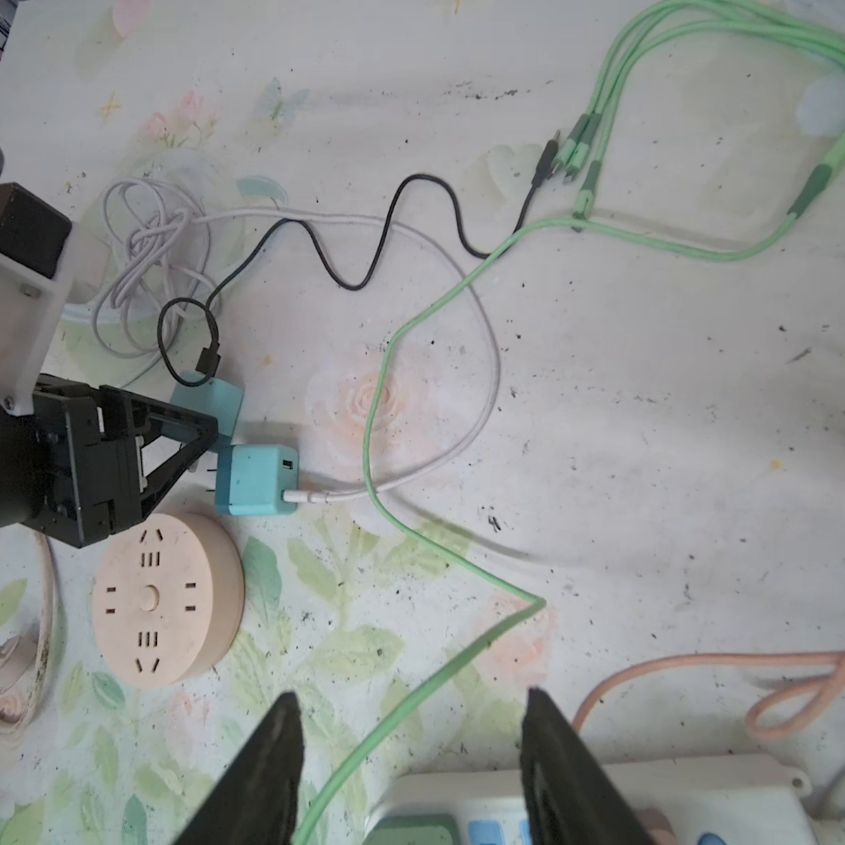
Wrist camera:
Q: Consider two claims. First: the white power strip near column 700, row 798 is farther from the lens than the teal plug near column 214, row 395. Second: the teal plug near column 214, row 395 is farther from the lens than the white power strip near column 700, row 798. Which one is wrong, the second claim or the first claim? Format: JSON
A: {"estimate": "the first claim"}
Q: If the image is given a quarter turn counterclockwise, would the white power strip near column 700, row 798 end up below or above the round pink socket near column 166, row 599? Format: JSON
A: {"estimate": "above"}
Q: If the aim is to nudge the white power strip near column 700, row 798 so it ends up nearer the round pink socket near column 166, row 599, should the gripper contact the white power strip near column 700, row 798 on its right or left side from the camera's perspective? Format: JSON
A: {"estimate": "right"}
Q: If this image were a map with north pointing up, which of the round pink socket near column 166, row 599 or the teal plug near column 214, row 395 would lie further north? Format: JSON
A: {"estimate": "the teal plug"}
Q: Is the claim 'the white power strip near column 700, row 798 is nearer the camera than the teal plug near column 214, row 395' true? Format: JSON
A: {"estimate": "yes"}
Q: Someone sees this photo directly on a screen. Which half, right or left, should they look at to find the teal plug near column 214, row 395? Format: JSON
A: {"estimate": "left"}
